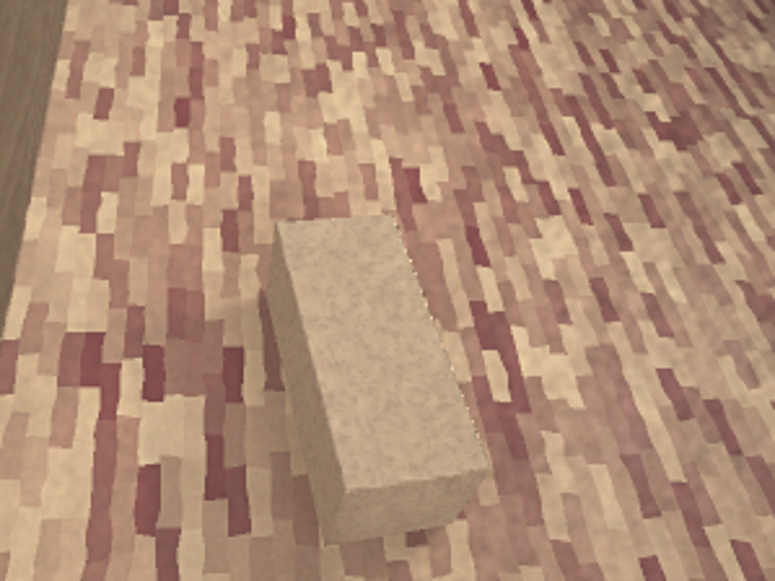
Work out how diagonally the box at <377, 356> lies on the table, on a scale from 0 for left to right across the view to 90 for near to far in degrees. 74
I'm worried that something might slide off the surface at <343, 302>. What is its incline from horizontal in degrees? 0
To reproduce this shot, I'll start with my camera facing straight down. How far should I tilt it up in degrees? 41
